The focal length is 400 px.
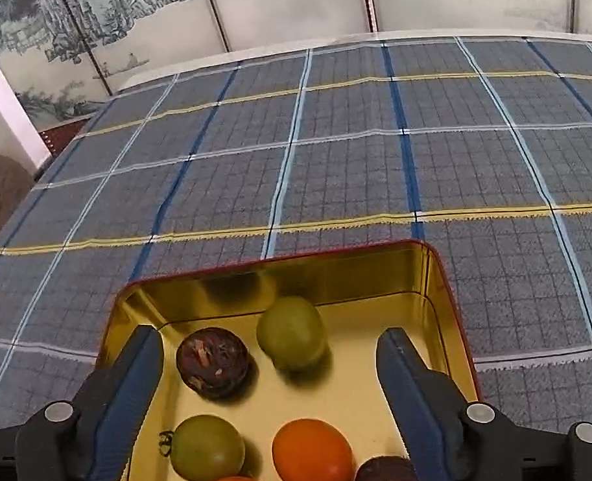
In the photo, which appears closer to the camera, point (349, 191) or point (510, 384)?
point (510, 384)

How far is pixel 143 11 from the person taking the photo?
102.0cm

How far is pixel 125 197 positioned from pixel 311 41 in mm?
365

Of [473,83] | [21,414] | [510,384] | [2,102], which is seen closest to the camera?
[510,384]

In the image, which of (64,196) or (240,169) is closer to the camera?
(240,169)

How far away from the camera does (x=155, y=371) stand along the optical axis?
0.338ft

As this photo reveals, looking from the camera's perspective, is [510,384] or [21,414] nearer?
[510,384]

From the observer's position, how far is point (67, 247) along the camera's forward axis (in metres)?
0.33

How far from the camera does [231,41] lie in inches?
41.64

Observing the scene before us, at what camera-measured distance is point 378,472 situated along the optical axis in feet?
0.49

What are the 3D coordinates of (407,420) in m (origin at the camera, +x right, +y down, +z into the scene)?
(0.028, 0.044, 0.089)

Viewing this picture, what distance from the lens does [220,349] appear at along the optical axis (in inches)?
8.01

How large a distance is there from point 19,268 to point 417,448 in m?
0.39

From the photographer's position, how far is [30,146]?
1.47 metres

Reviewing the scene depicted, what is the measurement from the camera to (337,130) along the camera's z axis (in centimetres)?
36.1

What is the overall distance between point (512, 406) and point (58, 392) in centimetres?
28.0

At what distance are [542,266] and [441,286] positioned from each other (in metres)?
0.10

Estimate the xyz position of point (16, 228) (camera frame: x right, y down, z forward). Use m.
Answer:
(-0.319, -0.012, 0.377)

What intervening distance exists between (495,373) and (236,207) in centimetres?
22.2

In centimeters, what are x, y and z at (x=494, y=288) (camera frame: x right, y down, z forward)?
(12.0, 2.9, 21.8)

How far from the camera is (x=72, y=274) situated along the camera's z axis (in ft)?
0.99

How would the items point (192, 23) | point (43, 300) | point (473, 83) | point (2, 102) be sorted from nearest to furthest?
point (43, 300)
point (473, 83)
point (192, 23)
point (2, 102)

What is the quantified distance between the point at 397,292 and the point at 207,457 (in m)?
0.14
